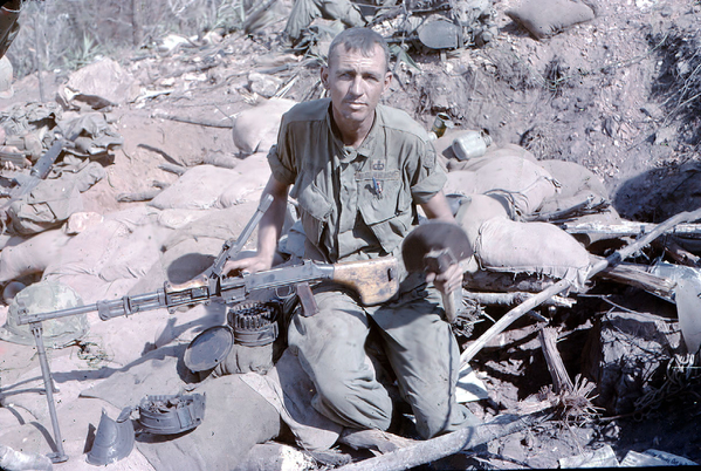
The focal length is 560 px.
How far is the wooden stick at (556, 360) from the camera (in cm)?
328.1
